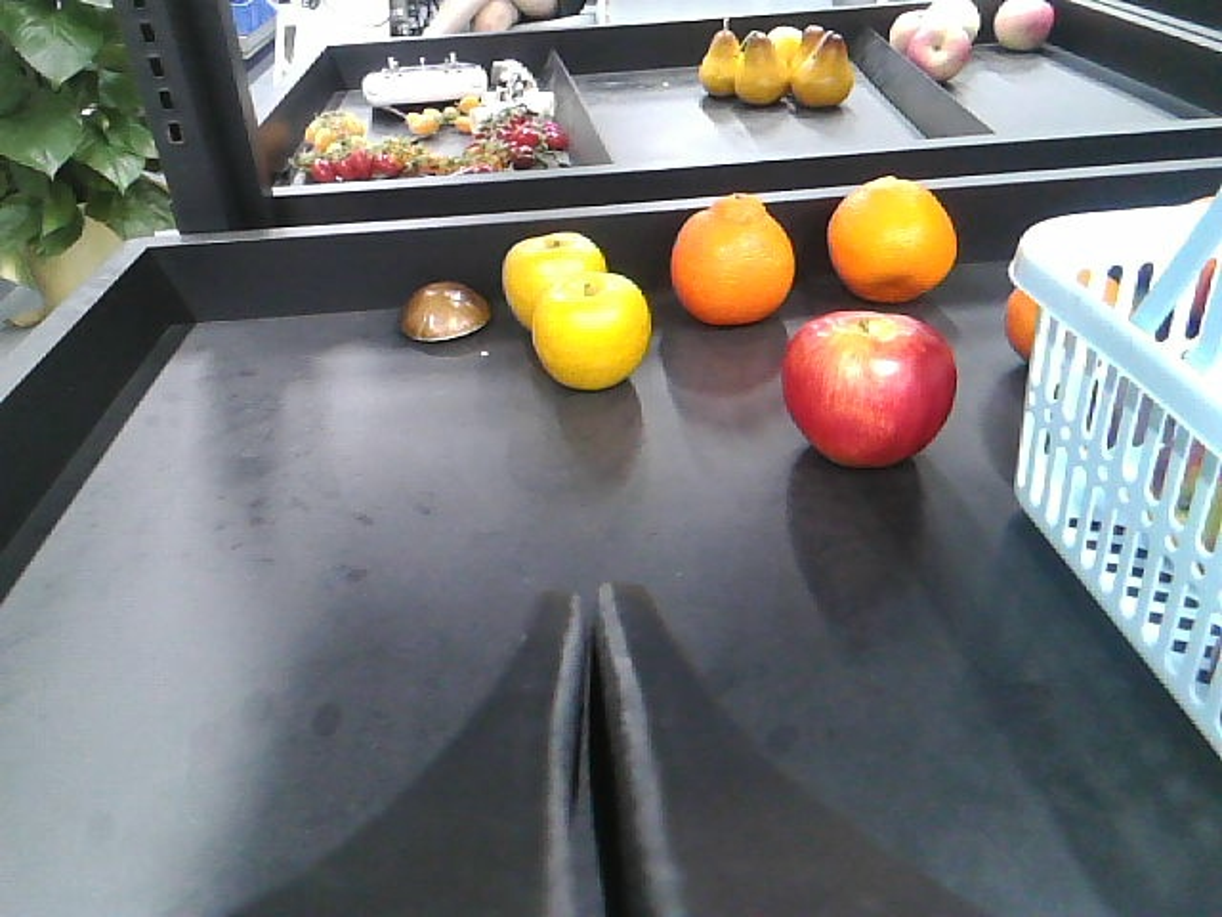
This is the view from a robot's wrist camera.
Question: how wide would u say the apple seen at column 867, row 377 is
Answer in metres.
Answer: 0.094 m or so.

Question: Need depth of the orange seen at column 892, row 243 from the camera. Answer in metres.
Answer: About 0.701 m from the camera.

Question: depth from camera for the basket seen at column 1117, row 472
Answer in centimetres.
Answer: The depth is 40.6 cm.

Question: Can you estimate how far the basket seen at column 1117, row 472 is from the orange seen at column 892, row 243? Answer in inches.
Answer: About 13.1 in.

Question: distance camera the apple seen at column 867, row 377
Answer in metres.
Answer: About 0.520 m from the camera.

